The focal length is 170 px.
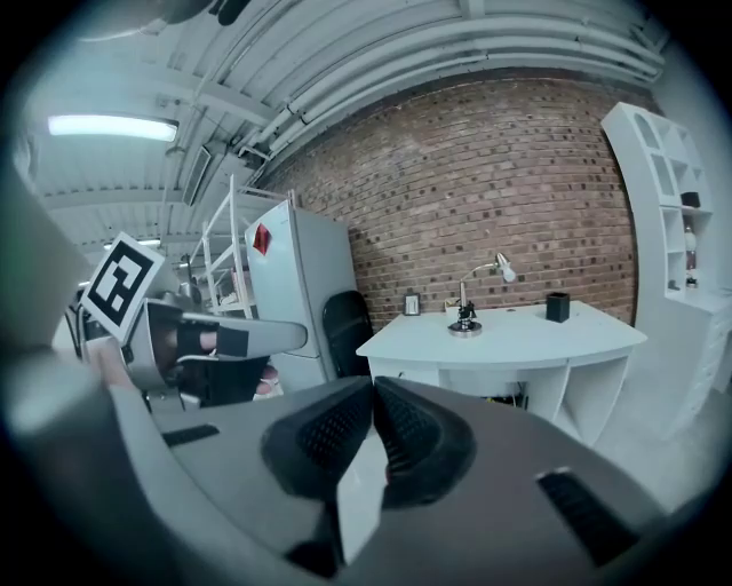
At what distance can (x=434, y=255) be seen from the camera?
1.07 metres

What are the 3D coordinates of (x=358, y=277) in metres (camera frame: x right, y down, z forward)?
(-0.083, -0.115, 1.366)

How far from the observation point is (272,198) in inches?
51.71

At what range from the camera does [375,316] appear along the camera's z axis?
1349 millimetres

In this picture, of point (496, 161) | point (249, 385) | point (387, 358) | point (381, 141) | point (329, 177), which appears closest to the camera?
point (249, 385)

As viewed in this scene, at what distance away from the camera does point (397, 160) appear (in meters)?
1.06

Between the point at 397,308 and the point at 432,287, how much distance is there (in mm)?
298

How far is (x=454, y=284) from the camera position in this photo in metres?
1.04

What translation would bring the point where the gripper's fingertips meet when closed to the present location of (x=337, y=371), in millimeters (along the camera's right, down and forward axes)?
(-174, 411, 842)

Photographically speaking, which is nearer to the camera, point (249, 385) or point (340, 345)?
point (249, 385)

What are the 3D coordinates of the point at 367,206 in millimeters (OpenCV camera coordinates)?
(-10, -645, 1226)

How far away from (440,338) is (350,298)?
0.61 m

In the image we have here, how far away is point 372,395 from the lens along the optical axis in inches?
4.04

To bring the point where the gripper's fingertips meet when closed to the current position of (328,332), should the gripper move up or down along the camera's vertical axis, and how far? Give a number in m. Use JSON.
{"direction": "down", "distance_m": 0.170}

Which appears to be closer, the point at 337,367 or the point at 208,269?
the point at 337,367

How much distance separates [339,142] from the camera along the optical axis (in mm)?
1238

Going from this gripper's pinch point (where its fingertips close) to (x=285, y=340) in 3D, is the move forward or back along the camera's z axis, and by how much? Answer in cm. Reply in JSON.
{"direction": "forward", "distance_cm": 1.8}

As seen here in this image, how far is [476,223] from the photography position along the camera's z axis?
3.016 ft

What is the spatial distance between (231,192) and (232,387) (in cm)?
147.6

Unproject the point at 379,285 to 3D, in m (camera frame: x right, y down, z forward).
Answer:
(0.076, -0.048, 1.295)

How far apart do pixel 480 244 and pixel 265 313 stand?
1412 millimetres

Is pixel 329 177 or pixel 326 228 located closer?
pixel 326 228

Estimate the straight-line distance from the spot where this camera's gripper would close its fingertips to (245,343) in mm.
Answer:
84

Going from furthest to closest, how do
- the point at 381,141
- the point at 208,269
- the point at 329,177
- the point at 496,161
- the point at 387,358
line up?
the point at 208,269 > the point at 329,177 > the point at 381,141 > the point at 496,161 > the point at 387,358

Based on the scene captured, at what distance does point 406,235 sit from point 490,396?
4.098ft

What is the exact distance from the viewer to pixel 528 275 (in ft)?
2.68

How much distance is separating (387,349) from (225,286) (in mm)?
2283
